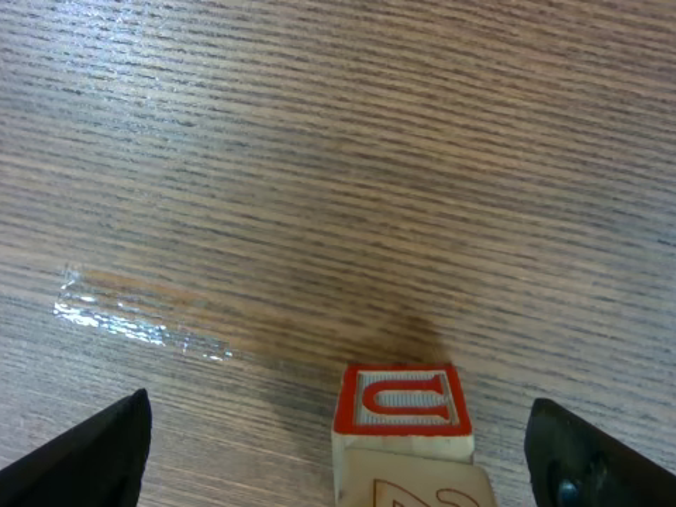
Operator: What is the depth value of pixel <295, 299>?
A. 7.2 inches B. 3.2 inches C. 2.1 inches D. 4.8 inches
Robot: D.
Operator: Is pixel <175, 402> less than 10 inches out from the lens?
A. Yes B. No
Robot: A.
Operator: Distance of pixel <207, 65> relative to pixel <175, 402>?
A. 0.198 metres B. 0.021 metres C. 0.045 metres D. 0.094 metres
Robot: D.
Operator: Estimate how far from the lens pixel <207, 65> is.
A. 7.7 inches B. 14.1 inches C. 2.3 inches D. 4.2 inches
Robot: D.
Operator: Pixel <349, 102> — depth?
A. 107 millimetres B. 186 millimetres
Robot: A.
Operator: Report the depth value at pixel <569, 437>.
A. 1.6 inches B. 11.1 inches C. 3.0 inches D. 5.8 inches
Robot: C.
